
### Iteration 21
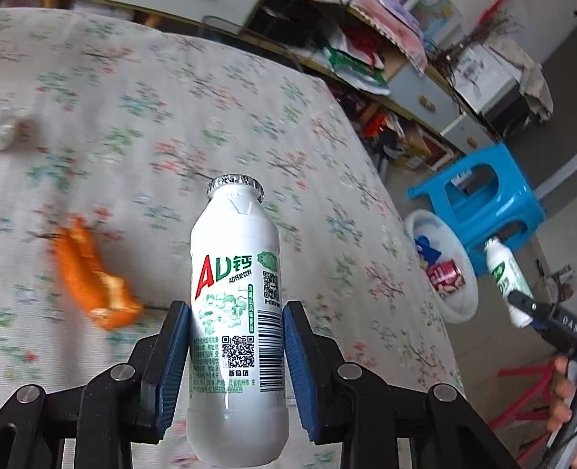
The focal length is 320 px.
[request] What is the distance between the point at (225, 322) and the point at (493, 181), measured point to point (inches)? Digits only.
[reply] 59
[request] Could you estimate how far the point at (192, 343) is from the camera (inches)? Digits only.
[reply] 4
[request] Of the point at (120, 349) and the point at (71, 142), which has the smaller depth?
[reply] point at (120, 349)
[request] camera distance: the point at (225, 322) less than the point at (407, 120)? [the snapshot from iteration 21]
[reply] yes
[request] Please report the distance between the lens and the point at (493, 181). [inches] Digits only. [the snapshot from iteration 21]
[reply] 48

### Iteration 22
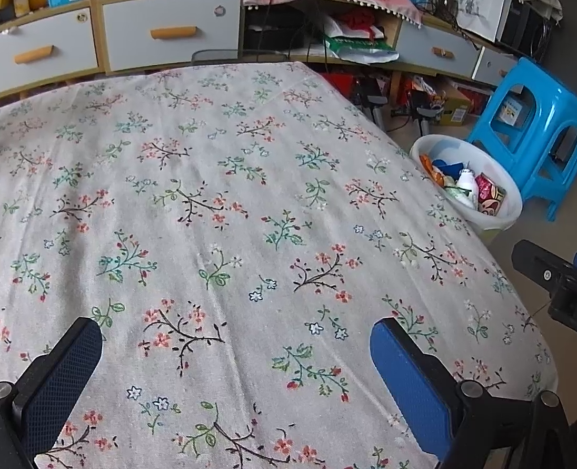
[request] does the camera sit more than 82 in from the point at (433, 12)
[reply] no
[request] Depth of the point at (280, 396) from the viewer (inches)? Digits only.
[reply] 7
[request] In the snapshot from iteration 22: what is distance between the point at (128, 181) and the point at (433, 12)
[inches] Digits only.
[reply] 57
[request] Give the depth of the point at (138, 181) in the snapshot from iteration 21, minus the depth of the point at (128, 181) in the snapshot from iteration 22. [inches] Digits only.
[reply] -3
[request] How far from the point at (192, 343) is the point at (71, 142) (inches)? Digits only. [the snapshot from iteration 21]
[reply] 7
